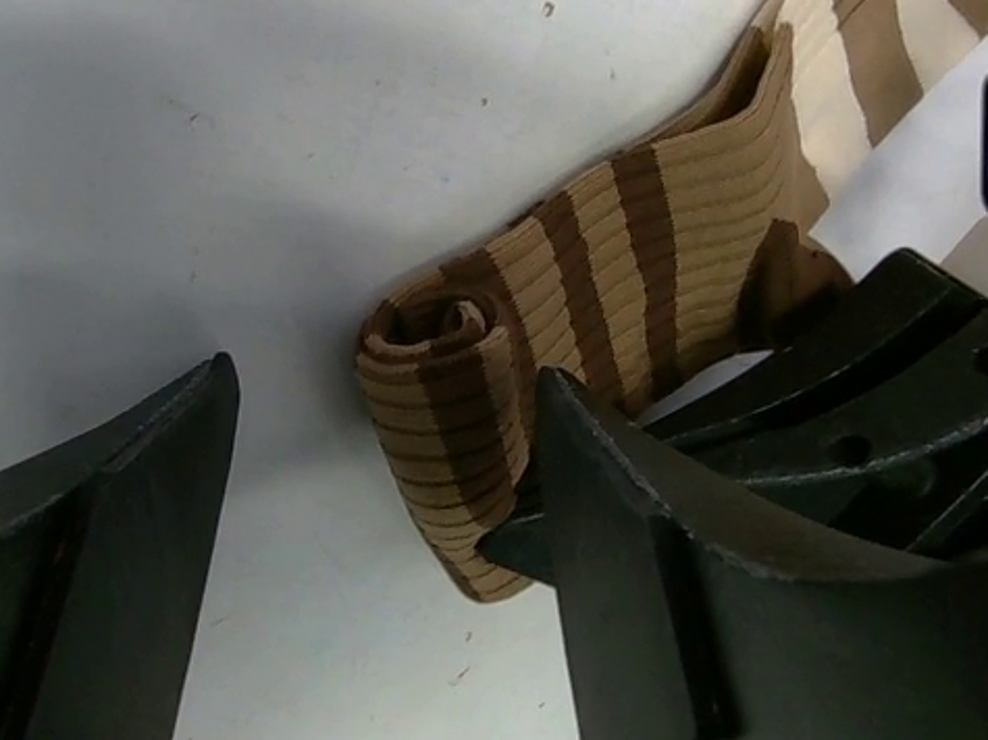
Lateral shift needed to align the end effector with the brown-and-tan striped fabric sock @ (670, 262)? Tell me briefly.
2.7 inches right.
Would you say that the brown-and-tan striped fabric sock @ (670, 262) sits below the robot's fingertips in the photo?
No.
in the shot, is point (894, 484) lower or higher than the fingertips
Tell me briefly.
Point (894, 484) is lower in the shot.
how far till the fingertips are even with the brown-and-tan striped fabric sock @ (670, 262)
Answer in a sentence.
The brown-and-tan striped fabric sock @ (670, 262) is 1.9 inches ahead.
